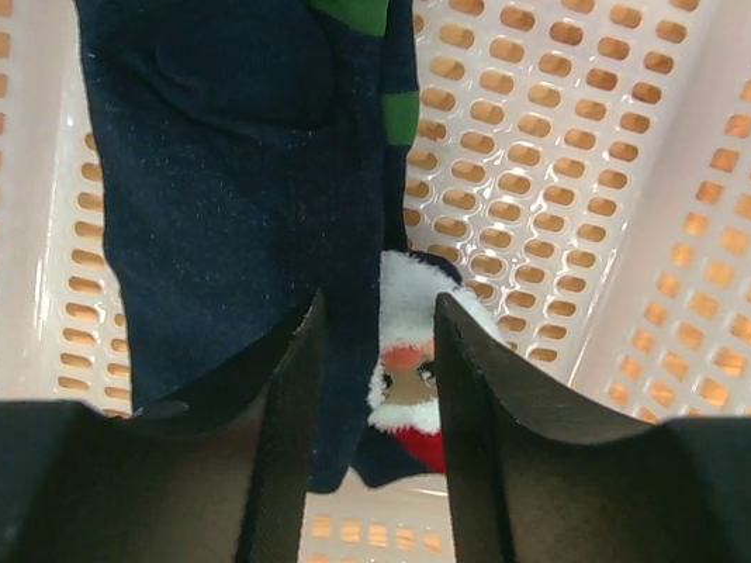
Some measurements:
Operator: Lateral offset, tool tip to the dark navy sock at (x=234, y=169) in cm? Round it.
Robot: 3 left
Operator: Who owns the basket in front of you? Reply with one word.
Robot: Unknown
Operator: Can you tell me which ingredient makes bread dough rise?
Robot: Yeast
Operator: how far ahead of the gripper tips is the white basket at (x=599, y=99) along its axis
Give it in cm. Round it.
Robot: 6
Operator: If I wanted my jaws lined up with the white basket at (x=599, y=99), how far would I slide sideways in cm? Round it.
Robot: 7 right
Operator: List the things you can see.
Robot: Dark navy socks, plastic basket, gripper fingers
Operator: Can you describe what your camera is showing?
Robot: Two dark gripper fingers are over a pale plastic basket with holes, which holds dark navy socks with green bands and a Santa-like face design.
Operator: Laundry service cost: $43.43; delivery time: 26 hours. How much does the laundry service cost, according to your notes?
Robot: The laundry service costs $43.43.
